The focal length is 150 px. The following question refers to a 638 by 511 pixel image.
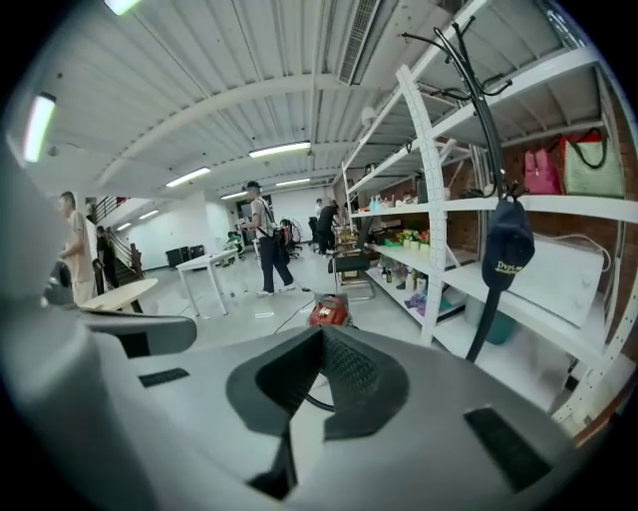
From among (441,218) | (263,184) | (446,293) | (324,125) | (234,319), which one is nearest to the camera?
(441,218)

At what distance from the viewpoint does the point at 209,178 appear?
12.198 ft

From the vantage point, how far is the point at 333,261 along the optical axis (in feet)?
5.597

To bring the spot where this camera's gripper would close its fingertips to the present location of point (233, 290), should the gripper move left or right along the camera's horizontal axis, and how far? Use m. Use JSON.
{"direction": "left", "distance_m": 1.638}

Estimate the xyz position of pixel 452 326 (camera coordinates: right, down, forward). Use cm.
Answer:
(95.4, 54.2, 83.1)

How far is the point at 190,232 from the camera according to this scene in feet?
14.602

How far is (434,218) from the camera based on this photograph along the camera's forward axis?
2.631ft

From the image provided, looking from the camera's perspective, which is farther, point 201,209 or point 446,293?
point 201,209

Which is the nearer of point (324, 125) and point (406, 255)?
point (406, 255)

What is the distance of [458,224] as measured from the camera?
3.898 ft

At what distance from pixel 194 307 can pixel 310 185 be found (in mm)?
5410

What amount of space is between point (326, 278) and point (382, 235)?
4.107 ft

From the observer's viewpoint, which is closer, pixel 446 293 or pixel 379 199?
pixel 446 293

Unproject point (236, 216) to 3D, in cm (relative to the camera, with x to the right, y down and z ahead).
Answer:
(-360.6, -155.7, 586.1)

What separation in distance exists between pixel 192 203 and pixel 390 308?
21.170ft

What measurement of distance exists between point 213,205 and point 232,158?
8.711ft

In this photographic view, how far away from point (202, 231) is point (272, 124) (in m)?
4.361

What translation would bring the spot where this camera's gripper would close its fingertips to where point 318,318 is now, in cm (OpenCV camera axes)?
(-1.1, 36.2, 79.2)

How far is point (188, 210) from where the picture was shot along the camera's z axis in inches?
168.99

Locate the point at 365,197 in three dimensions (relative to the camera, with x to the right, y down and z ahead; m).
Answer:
(0.992, -1.249, 3.217)

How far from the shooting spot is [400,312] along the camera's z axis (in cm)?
140.8

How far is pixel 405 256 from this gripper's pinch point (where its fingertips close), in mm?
1371

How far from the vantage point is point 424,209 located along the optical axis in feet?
2.849

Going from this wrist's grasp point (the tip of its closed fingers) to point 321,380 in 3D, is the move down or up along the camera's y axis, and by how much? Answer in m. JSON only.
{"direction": "down", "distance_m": 0.808}

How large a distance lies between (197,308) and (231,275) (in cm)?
164.9

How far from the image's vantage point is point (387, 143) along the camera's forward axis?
157.8 cm

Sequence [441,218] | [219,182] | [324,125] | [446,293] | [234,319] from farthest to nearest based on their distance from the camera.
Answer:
1. [219,182]
2. [324,125]
3. [234,319]
4. [446,293]
5. [441,218]
